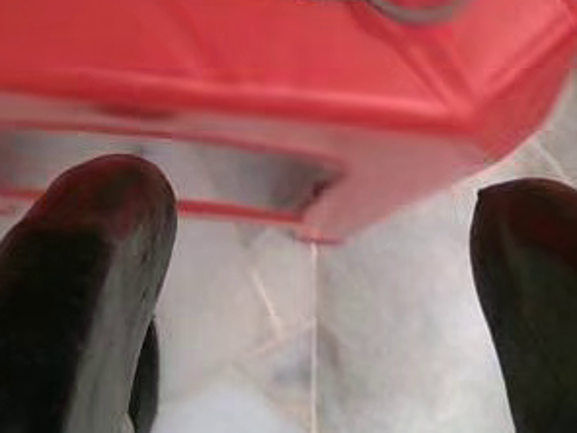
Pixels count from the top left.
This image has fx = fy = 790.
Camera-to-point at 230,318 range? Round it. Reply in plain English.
The depth is 64 cm.
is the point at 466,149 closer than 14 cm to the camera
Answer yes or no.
No.
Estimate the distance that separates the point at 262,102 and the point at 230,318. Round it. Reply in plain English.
About 45 cm, straight-line.
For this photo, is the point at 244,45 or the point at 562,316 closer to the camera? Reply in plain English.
The point at 562,316, by the look of it.
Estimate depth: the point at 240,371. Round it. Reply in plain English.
Roughly 64 cm from the viewpoint.
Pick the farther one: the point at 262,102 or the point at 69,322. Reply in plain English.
The point at 262,102 is further.
